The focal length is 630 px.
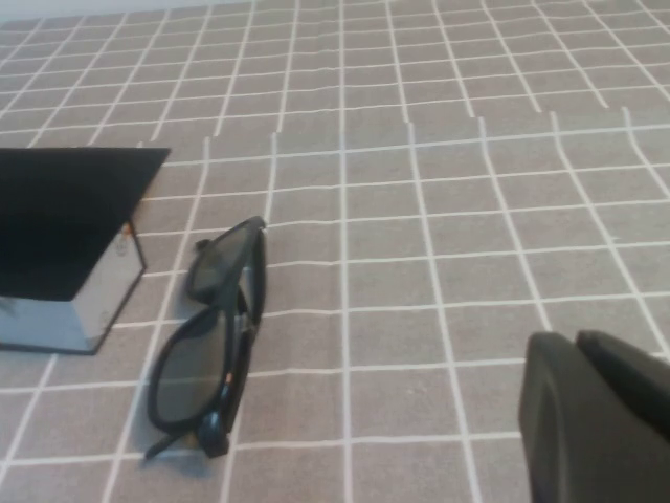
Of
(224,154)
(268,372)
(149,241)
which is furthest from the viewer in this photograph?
(224,154)

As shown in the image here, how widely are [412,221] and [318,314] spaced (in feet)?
0.307

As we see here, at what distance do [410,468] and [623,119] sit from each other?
32.1cm

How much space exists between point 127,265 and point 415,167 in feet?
0.649

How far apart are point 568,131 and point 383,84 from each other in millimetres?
164

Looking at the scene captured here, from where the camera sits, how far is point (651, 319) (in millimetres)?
301

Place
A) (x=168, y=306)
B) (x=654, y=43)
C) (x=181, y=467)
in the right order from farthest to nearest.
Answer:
1. (x=654, y=43)
2. (x=168, y=306)
3. (x=181, y=467)

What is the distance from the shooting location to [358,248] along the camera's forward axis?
36.4 cm

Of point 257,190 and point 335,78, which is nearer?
point 257,190

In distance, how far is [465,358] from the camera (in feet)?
0.959

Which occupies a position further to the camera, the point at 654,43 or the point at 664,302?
the point at 654,43

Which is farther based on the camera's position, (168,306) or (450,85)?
(450,85)

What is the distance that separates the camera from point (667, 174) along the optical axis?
393 millimetres

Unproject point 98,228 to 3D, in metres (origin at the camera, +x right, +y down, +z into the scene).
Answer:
(-0.122, -0.019, 0.334)

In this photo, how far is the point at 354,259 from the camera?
35.7 cm

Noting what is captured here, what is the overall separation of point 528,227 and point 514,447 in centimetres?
15.1

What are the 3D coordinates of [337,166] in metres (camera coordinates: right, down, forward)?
(0.003, -0.069, 0.440)

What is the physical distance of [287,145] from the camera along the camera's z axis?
469 mm

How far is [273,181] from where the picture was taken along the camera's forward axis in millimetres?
432

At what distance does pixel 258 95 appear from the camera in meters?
0.544

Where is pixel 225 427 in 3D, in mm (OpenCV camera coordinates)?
(-44, 67, 264)

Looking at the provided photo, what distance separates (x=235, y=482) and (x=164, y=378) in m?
0.068

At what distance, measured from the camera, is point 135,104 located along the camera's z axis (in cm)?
55.5
